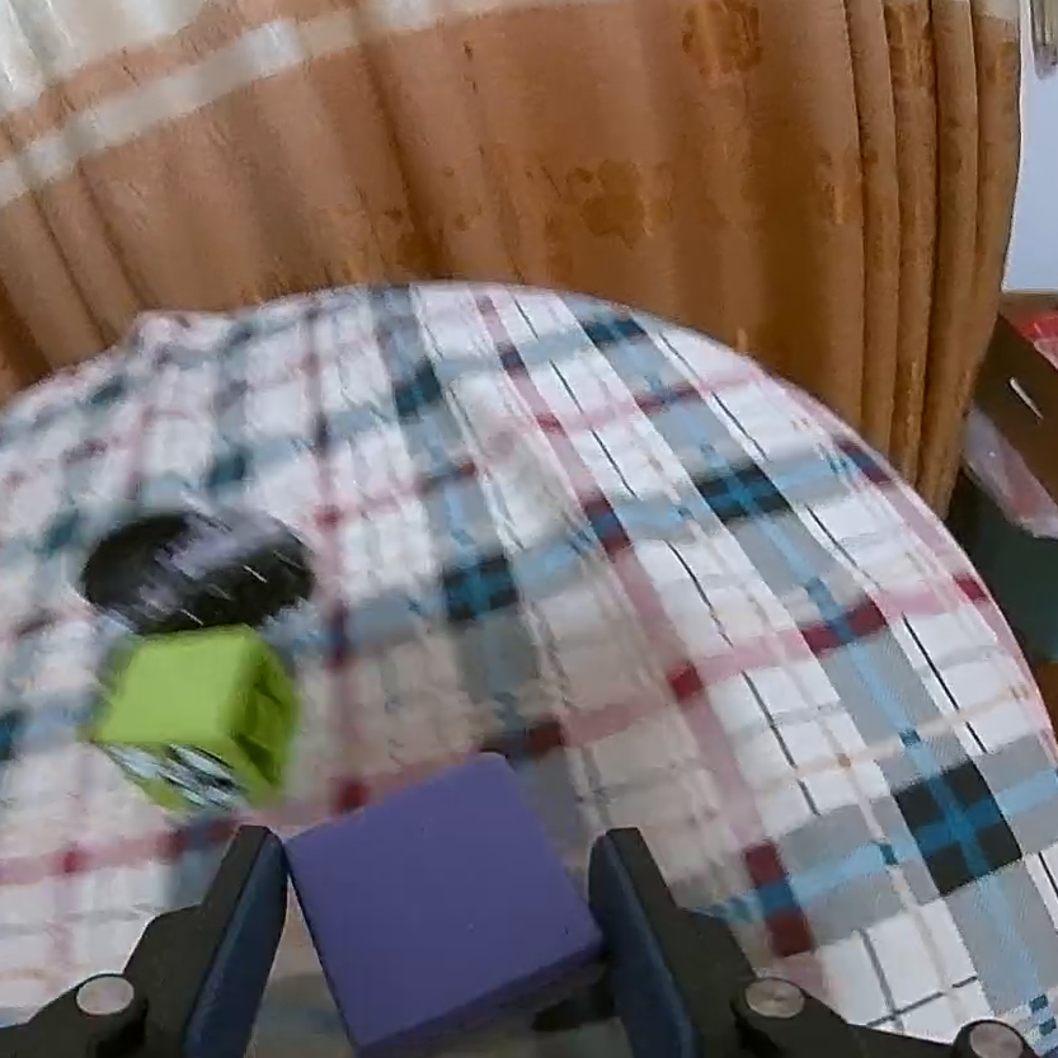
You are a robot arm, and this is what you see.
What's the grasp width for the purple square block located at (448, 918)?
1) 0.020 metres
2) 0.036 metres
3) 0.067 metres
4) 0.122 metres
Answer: 2) 0.036 metres
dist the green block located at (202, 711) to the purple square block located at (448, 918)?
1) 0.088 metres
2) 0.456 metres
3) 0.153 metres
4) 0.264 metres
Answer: 1) 0.088 metres
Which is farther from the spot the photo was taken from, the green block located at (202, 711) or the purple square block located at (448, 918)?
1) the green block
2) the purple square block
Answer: 1) the green block
